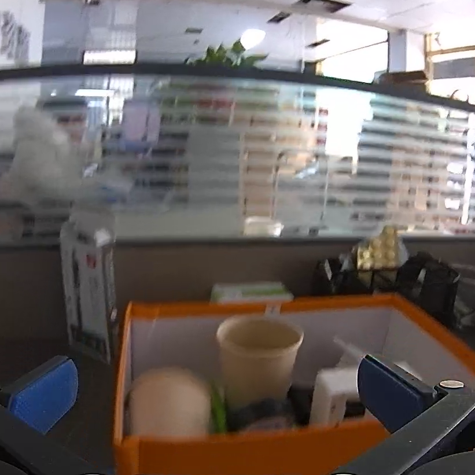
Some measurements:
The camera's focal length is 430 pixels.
Prompt: Express the location of the beige paper cup relative to the camera as a 3D vector in inches, with the axes being x right, y down, z forward.
Response: (1.3, 3.3, 13.3)

